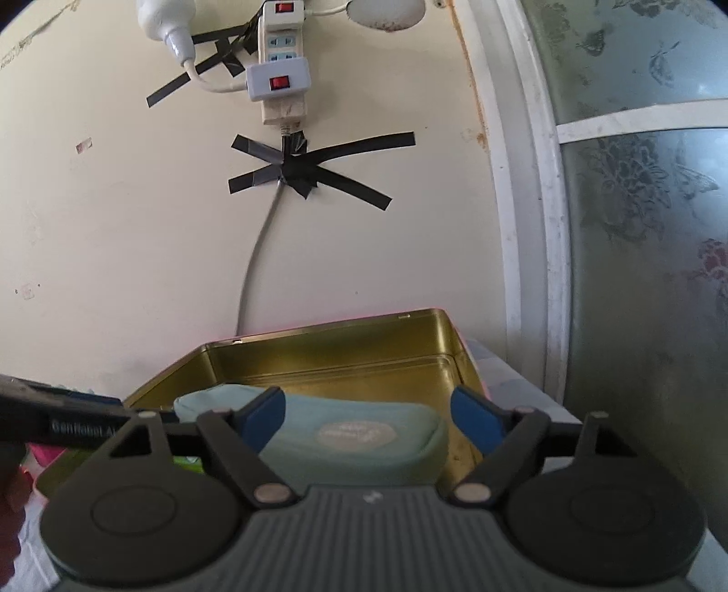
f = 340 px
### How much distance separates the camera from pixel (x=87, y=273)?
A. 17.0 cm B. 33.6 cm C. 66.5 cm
B. 33.6 cm

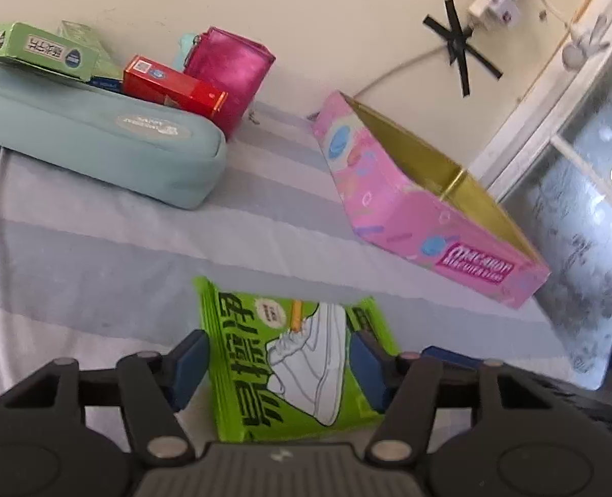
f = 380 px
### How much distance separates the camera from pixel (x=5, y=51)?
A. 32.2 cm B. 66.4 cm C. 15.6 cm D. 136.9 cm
C. 15.6 cm

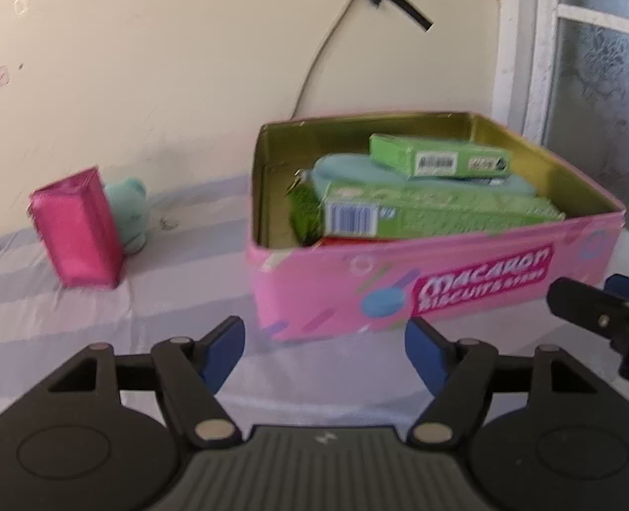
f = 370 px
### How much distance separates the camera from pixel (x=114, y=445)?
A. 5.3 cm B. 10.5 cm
A. 5.3 cm

